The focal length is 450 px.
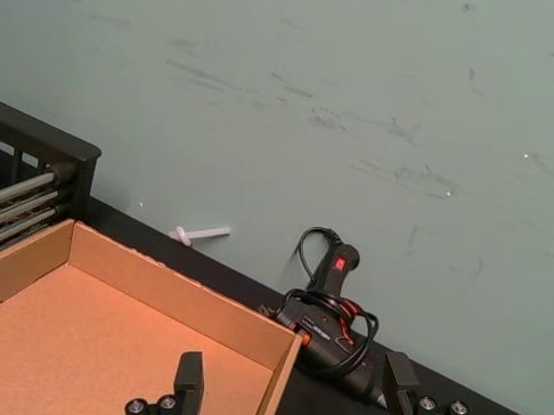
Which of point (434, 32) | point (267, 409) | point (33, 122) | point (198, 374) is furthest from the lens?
point (33, 122)

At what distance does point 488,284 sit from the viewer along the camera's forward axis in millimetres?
379

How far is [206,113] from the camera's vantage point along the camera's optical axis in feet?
1.359

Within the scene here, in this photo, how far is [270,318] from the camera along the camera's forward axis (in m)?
0.346

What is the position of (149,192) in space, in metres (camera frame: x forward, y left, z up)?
(0.459, 0.129, 0.015)

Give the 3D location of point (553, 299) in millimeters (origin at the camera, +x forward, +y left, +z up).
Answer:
(366, -230, -76)

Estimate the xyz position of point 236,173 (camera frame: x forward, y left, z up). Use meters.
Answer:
(0.422, 0.038, 0.031)

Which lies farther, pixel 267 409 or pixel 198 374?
pixel 267 409

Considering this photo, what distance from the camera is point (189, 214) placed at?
1.480ft

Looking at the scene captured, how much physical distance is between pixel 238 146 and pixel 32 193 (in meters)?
0.174

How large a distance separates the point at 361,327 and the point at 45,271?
275 mm

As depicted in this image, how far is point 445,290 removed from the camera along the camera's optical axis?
0.392 m

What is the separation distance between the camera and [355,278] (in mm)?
415

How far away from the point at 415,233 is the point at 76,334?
277 millimetres

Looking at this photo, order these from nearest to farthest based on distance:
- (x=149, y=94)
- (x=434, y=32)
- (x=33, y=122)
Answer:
(x=434, y=32), (x=33, y=122), (x=149, y=94)

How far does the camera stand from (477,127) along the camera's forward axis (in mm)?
348

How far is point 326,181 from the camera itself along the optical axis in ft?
1.304

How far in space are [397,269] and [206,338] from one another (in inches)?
7.00

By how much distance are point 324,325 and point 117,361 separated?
0.152 metres

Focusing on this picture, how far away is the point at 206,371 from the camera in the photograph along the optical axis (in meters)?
0.312

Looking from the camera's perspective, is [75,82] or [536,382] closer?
[536,382]

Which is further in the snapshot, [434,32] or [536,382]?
[536,382]

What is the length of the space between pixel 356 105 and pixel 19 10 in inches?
13.48
